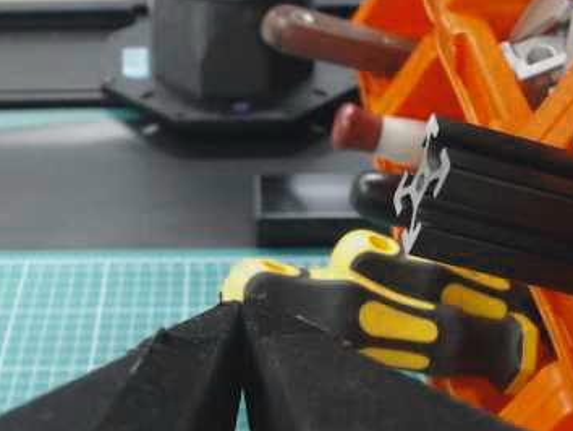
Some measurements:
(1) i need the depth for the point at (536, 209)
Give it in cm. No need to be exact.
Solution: About 19 centimetres
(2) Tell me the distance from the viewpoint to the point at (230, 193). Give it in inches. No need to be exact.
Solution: About 27 inches
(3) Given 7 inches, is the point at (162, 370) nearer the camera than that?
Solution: Yes
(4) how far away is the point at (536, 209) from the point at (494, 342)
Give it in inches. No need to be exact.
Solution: About 6 inches
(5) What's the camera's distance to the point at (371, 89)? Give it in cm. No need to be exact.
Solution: About 55 centimetres
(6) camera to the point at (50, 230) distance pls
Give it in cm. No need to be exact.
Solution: About 65 centimetres
